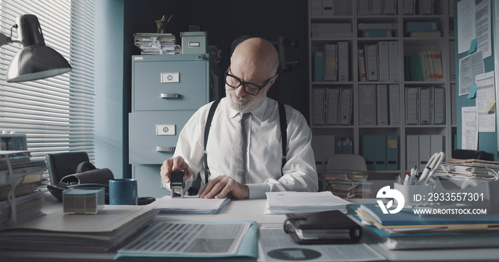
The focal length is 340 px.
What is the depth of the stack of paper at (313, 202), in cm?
101.6
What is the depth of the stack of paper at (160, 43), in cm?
257.2
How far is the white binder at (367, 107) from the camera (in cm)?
333.6
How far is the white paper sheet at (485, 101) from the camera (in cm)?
184.4
